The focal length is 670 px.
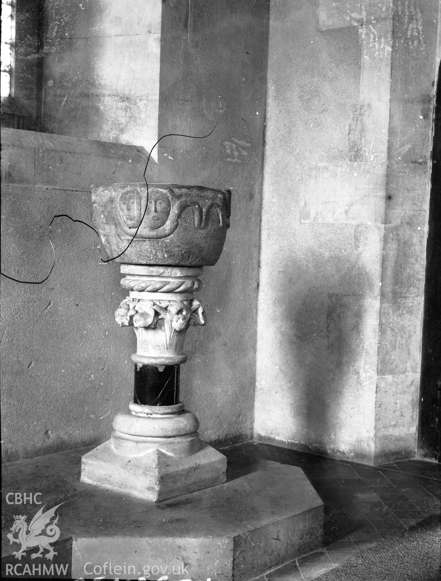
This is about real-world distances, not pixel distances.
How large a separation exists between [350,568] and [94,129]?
8.17 ft

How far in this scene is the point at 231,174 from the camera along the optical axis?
3811 millimetres

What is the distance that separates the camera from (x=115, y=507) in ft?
8.06

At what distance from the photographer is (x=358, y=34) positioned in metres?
3.64

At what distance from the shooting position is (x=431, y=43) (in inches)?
146

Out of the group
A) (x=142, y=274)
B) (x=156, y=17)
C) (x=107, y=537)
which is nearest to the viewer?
(x=107, y=537)

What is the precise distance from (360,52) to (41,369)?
2.36m

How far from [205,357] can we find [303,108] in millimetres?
1539

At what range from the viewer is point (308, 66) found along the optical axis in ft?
12.6

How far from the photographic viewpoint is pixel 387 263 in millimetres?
3646

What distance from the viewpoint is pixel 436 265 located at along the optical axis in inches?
147

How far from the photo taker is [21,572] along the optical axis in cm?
211

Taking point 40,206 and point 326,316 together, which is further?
point 326,316

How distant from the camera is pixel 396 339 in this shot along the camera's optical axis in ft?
12.2

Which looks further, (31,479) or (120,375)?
(120,375)

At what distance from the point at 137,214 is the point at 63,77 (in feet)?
5.21

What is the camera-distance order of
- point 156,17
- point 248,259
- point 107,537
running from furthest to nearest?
point 248,259, point 156,17, point 107,537

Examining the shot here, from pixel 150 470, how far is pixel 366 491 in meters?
1.21

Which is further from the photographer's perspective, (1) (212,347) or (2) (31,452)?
(1) (212,347)

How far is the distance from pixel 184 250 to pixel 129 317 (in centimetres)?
37

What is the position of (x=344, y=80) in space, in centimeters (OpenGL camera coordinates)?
(69, 116, -371)

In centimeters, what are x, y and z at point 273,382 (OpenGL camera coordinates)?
(32, -55, -402)

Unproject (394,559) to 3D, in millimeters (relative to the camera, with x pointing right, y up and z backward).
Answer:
(642, -993, -2469)
